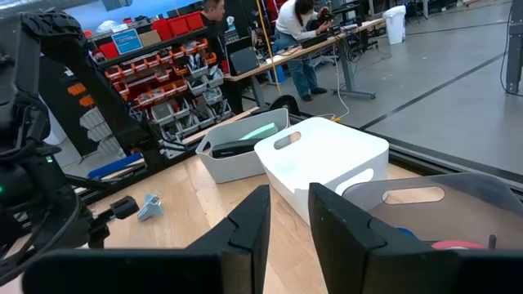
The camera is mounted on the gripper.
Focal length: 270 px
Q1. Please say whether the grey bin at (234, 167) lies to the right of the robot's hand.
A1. No.

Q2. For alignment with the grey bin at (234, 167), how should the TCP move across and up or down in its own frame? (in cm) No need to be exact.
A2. left 7, then down 16

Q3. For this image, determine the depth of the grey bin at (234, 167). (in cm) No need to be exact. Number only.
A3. 53

